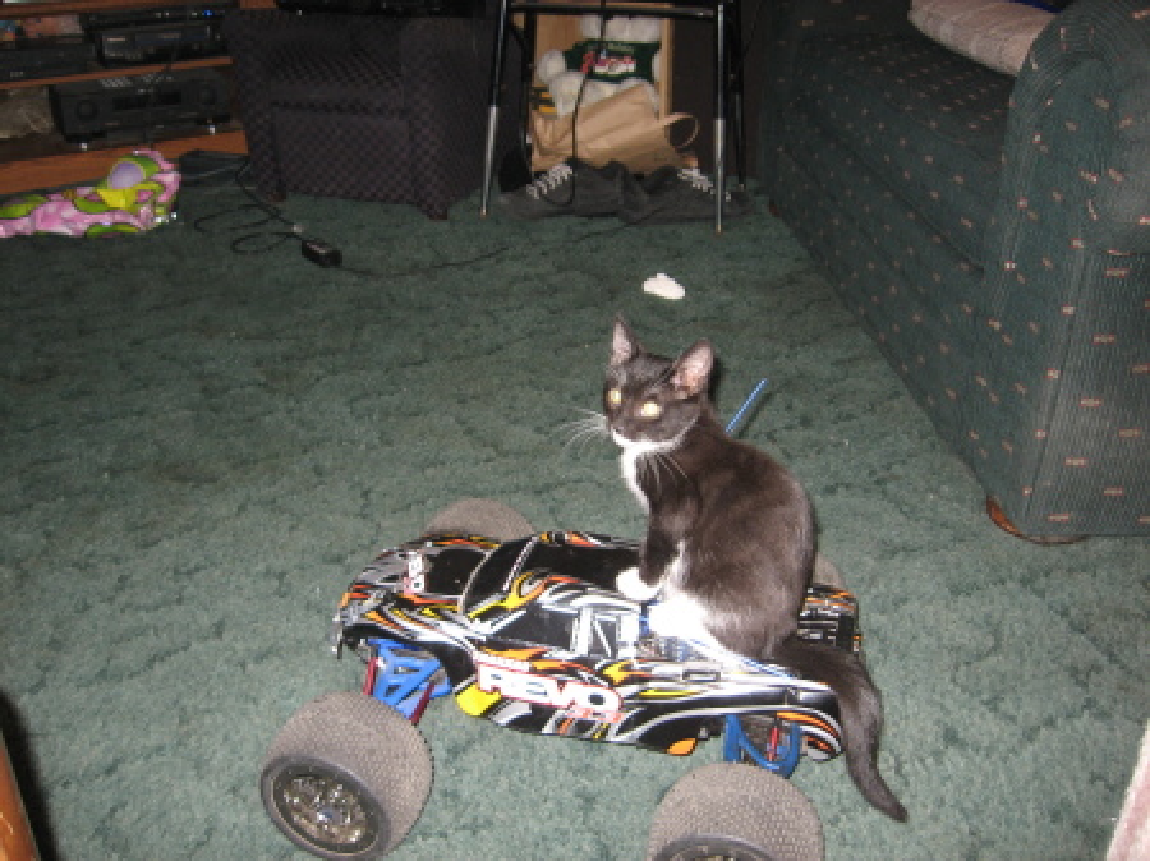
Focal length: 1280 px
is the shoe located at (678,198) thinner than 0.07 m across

Nope

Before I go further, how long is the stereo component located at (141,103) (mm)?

I'd say 380 mm.

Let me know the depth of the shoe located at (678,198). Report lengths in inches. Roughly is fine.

That's 97 in.

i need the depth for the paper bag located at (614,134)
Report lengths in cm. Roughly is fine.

About 255 cm.

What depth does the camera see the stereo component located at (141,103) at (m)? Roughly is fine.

I'd estimate 2.72 m.

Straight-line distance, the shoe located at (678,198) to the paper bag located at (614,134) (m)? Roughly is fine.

The distance is about 0.20 m.

